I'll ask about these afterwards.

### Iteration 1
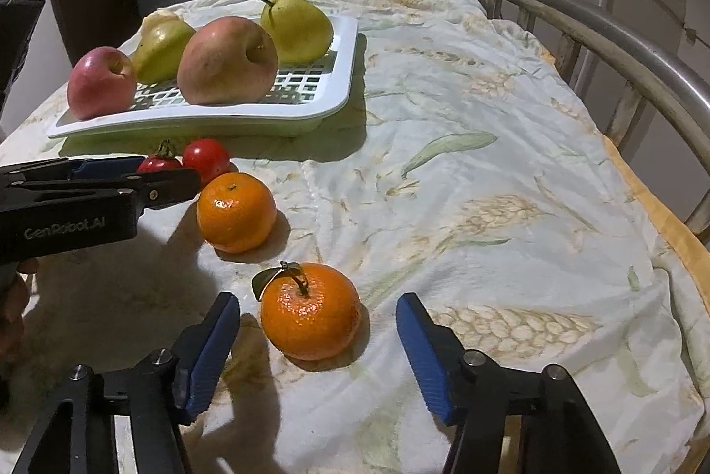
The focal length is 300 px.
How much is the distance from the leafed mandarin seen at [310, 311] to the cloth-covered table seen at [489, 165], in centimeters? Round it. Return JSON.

{"value_cm": 15}


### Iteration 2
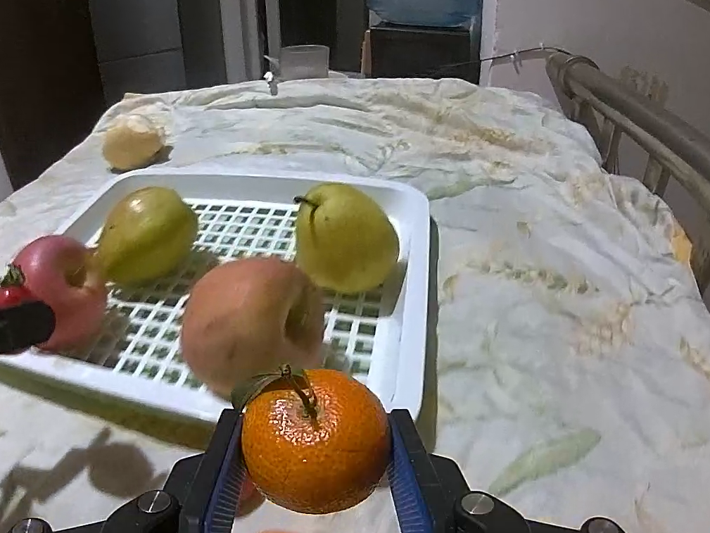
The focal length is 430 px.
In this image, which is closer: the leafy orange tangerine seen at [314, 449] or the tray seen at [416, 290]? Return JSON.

{"value": "leafy orange tangerine"}

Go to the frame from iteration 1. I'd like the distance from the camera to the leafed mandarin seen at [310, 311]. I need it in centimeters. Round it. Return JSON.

{"value_cm": 10}

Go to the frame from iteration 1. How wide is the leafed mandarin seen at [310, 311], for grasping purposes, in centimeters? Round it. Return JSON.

{"value_cm": 4}

